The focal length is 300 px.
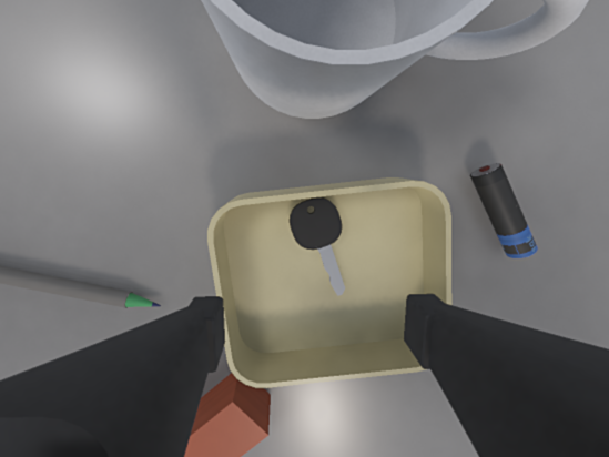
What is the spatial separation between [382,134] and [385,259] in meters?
0.067

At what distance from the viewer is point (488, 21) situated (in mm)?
146

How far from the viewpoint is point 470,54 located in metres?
0.121

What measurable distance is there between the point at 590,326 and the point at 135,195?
0.892ft

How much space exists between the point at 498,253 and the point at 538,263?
0.080ft

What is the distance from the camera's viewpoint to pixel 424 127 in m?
0.156

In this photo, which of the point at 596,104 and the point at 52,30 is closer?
the point at 52,30

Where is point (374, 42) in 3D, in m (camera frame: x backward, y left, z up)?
(-0.141, -0.033, 0.089)

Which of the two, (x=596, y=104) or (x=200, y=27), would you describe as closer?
(x=200, y=27)

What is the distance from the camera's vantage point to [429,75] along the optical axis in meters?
0.150

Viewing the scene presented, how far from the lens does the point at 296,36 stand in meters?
0.137

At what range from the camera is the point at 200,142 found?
14.9cm

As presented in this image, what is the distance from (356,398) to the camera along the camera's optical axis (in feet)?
0.625

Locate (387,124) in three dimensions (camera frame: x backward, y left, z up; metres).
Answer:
(-0.154, -0.042, 0.054)

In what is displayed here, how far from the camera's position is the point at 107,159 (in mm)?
148

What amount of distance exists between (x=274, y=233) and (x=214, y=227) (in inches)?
1.43

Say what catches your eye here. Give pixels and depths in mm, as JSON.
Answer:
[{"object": "tray", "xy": [298, 294], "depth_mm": 169}, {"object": "mug", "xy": [371, 13], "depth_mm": 138}, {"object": "key", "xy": [318, 233], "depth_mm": 158}, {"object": "battery", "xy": [504, 211], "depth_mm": 155}, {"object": "block", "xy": [225, 428], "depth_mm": 157}]

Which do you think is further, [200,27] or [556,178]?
[556,178]
